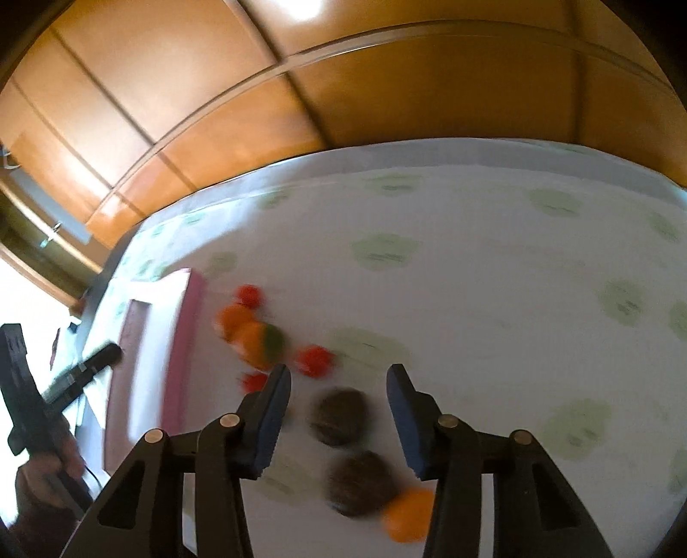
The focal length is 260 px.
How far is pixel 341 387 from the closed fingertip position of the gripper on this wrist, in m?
0.069

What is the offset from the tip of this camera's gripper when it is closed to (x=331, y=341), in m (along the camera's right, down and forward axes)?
(-0.007, -0.003, 0.083)

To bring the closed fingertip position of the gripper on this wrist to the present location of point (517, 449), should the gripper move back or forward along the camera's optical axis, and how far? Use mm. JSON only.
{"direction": "back", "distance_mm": 68}

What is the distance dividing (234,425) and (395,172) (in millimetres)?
291

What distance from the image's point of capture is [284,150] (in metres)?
0.396

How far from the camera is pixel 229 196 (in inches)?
15.58

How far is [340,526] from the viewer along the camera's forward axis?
0.455 feet

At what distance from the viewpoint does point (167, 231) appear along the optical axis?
0.453 meters

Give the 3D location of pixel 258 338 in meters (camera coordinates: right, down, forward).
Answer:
(-0.061, 0.030, 0.194)

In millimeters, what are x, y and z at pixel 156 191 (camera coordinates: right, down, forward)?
(-509, -305, 567)

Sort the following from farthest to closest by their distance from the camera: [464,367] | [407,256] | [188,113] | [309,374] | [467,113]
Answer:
[188,113] → [467,113] → [407,256] → [309,374] → [464,367]

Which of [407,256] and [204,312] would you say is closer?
[407,256]

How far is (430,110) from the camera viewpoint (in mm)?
266

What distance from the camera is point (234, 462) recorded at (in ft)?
0.201

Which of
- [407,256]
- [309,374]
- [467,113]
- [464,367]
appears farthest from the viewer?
[467,113]

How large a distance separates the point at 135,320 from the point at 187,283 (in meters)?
0.183

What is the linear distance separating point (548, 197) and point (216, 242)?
1.364ft

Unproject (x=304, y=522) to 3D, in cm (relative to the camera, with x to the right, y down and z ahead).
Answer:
(-2.5, 16.9, 14.7)

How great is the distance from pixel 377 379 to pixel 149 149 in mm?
659

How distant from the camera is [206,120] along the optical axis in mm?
348

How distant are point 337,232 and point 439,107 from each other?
225 mm

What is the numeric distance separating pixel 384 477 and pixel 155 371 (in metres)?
0.300

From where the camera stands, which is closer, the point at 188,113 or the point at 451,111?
the point at 451,111

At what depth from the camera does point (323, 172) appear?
0.320 meters

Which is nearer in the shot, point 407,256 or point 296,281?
point 407,256

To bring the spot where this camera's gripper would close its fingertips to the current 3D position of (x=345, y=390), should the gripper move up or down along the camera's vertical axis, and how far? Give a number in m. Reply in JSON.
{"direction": "down", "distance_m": 0.025}

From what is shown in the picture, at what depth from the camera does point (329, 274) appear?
0.242 metres
